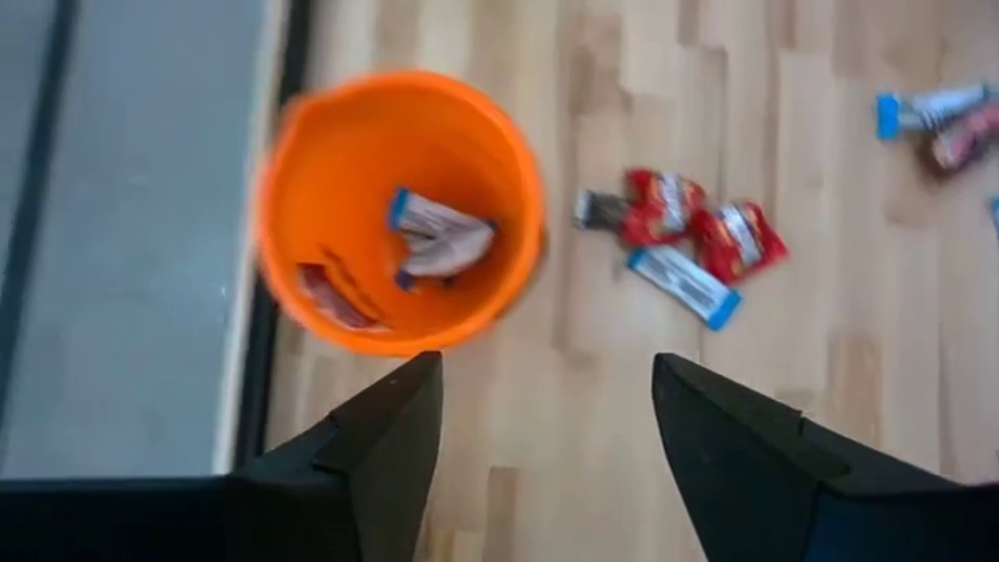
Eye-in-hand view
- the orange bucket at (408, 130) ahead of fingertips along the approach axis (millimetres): 251
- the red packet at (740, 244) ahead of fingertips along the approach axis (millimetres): 283
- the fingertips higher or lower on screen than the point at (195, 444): higher
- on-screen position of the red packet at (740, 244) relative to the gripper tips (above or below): above
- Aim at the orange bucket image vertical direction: up
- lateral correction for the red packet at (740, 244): right
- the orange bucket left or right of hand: left
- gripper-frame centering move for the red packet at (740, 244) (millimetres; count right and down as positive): 173, 48
